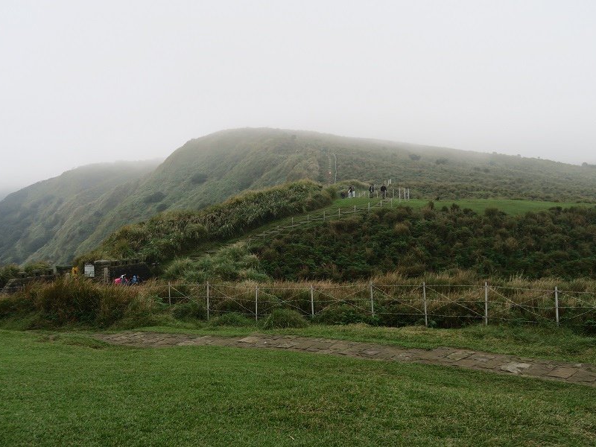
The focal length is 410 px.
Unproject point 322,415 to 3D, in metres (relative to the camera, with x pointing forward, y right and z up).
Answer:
(4.59, 0.28, -2.15)

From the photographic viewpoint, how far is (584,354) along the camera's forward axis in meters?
7.47

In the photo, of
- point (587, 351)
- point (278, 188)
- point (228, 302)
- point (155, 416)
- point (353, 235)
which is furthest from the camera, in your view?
point (278, 188)

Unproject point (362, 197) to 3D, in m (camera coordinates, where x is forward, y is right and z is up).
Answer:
(34.56, 5.39, 2.22)

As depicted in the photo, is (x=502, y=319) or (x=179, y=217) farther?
(x=179, y=217)

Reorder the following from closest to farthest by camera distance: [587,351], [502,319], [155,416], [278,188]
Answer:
[155,416] < [587,351] < [502,319] < [278,188]

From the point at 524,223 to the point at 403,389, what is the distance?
20.5 meters

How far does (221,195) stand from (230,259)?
1269 inches

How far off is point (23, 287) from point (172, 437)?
12027mm

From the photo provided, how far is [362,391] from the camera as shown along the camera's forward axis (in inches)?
211

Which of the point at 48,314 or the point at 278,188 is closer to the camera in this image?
the point at 48,314

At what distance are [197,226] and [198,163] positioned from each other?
1898 inches

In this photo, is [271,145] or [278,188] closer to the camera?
[278,188]

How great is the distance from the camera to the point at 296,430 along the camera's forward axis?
167 inches

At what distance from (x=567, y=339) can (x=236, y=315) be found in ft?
26.0

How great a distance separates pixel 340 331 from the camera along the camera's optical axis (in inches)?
385

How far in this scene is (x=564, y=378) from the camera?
630cm

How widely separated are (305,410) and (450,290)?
9.38m

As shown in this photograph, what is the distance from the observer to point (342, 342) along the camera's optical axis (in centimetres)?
881

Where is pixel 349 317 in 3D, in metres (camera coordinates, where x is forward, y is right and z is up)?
(11.28, 1.41, -2.59)

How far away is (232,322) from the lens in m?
11.4

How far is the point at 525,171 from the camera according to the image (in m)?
62.7

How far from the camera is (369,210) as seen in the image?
26.9 meters
